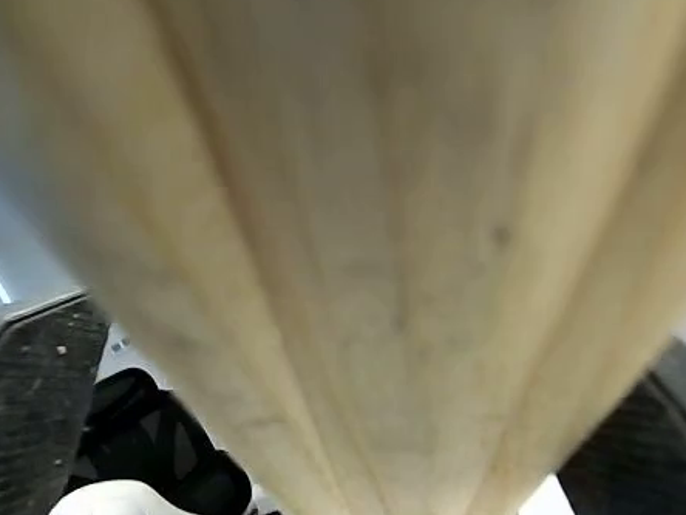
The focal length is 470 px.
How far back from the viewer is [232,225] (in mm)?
73

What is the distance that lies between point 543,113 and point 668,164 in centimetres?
2.1

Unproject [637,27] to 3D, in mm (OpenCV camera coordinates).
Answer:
(38, -30, 64)

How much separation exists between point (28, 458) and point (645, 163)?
0.095m

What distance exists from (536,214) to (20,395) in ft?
0.260

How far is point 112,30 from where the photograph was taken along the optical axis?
0.070 m

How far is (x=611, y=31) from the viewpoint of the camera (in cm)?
6.4

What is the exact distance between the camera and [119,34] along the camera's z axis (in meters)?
0.070

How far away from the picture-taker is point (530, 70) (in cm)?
6.3

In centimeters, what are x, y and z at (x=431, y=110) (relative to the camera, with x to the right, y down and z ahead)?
(1.2, -2.0, 6.5)

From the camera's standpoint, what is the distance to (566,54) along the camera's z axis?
0.064 meters

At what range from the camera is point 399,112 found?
0.065 meters

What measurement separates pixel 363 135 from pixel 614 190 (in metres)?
0.037

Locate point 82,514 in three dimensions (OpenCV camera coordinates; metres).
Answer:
(-0.158, 0.156, 0.273)

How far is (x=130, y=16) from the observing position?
0.228ft

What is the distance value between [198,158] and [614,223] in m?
0.062

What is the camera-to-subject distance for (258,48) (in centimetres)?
6.5
